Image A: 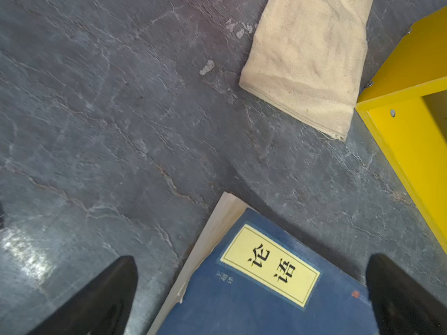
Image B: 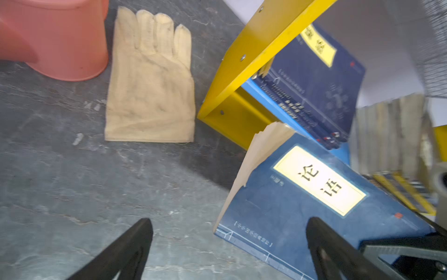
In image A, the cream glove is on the right.
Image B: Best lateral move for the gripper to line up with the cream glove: left.
